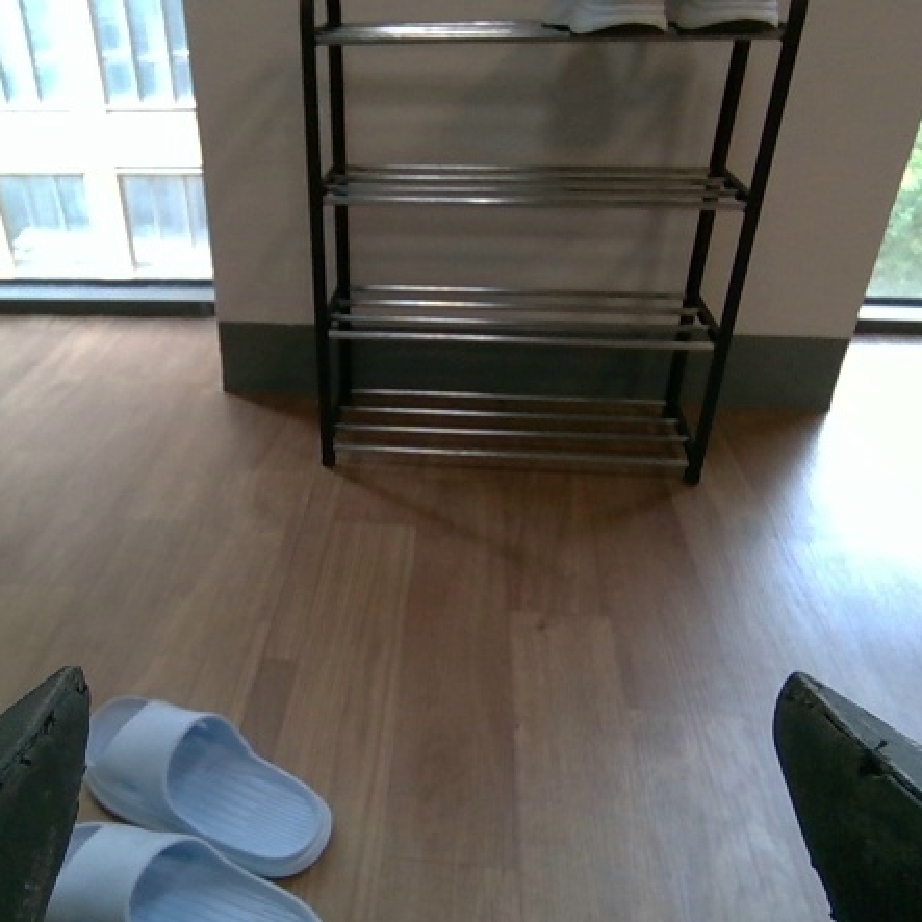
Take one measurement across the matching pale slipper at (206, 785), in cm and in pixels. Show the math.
Actual span ≈ 9.5 cm
Opposite edges: (187, 834), (232, 724)
Apparent span = √((232 - 187)² + (834 - 724)²) = 119 px
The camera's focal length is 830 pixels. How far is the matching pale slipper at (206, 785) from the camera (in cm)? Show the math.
Depth = focal length · actual span / apparent span = 830 · 9.5 / 119 = 66.3 cm
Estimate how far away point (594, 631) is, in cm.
84.1
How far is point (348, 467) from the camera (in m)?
1.111
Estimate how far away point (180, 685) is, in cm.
78.8
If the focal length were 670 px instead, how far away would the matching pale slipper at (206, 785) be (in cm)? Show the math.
Depth = focal length · actual span / apparent span = 670 · 9.5 / 119 = 53.5 cm
